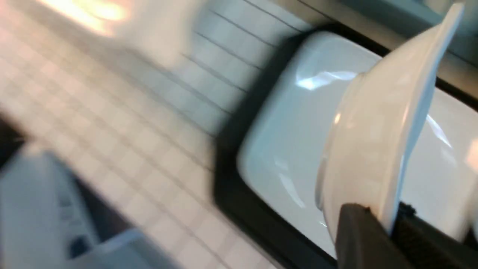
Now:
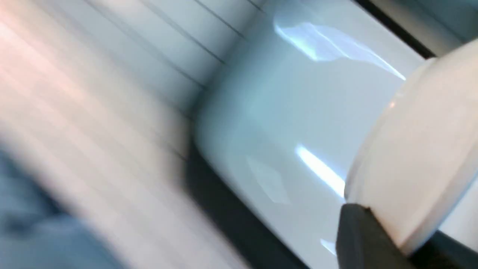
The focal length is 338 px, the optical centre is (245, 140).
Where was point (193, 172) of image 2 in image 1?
[233, 188]
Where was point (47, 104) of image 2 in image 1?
[108, 147]
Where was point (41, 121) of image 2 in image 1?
[105, 161]
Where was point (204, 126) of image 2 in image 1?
[237, 149]
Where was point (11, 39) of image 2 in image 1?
[72, 97]
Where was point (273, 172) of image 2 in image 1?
[301, 181]
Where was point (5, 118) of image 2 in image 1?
[75, 162]
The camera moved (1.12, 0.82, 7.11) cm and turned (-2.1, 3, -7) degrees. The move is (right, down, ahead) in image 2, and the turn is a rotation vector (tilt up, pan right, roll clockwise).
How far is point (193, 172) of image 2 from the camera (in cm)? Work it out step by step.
In image 1: (233, 188)
Lens distortion: small
With the camera's turn undone = (233, 188) rotated by (2.1, -3, 7) degrees = (210, 173)
Shift in x = 210 − 193 = 17 px
Pixels from centre = 210 − 245 = -35 px
Depth = (focal length × move right − pixels from centre × move ahead) / shift = (338 × 1.12 − (-35) × 7.11) / 17 = (378.56 − (-248.85)) / 17 = 627.41 / 17 = 36.9 cm
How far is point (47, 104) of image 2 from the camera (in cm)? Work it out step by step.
In image 1: (108, 147)
Lens distortion: small
With the camera's turn undone = (108, 147) rotated by (2.1, -3, 7) degrees = (88, 116)
Shift in x = 88 − 47 = 41 px
Pixels from centre = 88 − 245 = -157 px
Depth = (focal length × move right − pixels from centre × move ahead) / shift = (338 × 1.12 − (-157) × 7.11) / 41 = (378.56 − (-1116.27)) / 41 = 1494.83 / 41 = 36.5 cm
